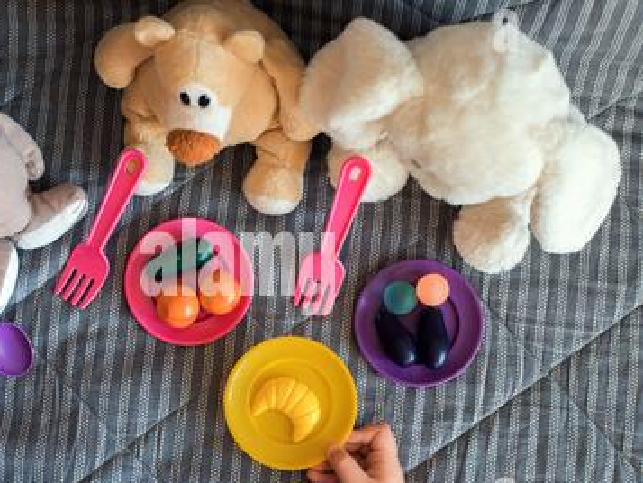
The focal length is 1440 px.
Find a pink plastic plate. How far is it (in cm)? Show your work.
Pixel: (204, 321)
Endpoints: (153, 336), (220, 227)
Apparent span = √((220 - 153)² + (336 - 227)²) = 128 px
Real span ≈ 10.5 cm
Depth = focal length · real span / apparent span = 1440 · 10.5 / 128 = 118.1 cm
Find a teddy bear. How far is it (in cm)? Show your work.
Pixel: (467, 134)
Endpoints: (319, 51), (607, 209)
Apparent span = √((607 - 319)² + (209 - 51)²) = 328 px
Real span ≈ 24.8 cm
Depth = focal length · real span / apparent span = 1440 · 24.8 / 328 = 108.9 cm
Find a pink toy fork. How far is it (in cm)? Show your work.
Pixel: (103, 227)
Endpoints: (72, 305), (137, 150)
Apparent span = √((137 - 72)² + (305 - 150)²) = 168 px
Real span ≈ 13.9 cm
Depth = focal length · real span / apparent span = 1440 · 13.9 / 168 = 119.1 cm
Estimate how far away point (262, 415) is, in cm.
118.5
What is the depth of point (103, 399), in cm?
119.3
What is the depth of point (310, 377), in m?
1.187
